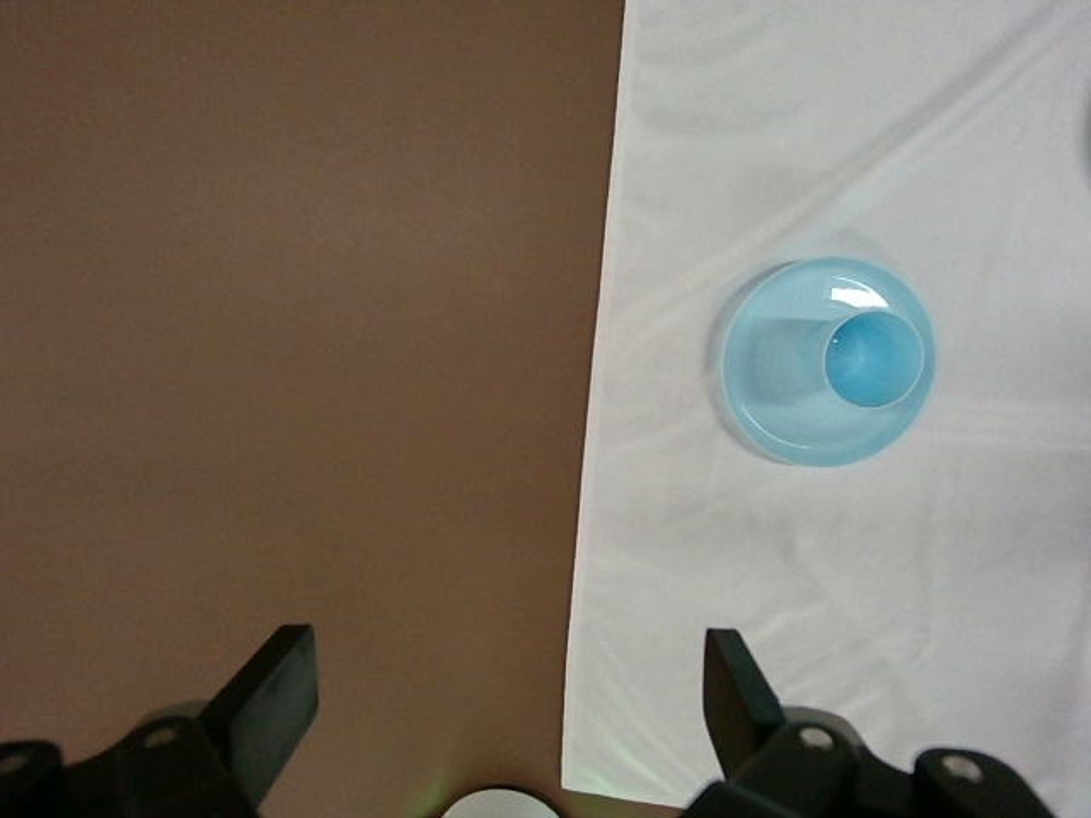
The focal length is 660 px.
Based on the photo, the length of the cup seen at (x=873, y=358) is estimated at 137 mm.
Of the cup seen at (x=873, y=358) and the bare brown table seen at (x=513, y=684), the camera is farther from the bare brown table.
In camera coordinates, the plate seen at (x=767, y=380) has a depth of 591 mm.
The cup seen at (x=873, y=358) measures 67 mm across.
